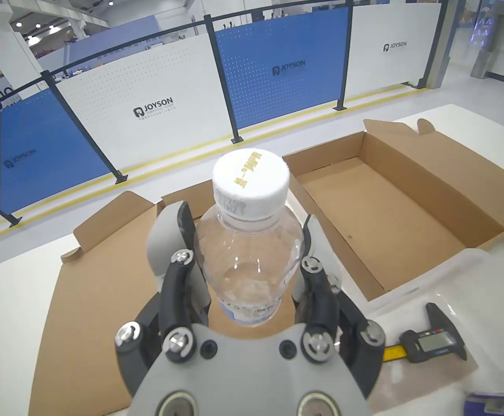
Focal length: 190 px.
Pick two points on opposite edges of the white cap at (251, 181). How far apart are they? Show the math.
Physical span ≈ 3.4 cm
Edges: (251, 148), (251, 220)
Apparent span = 220 - 148 = 72 px
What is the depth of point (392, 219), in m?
0.339
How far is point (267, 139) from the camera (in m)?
2.228
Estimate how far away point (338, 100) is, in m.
2.458
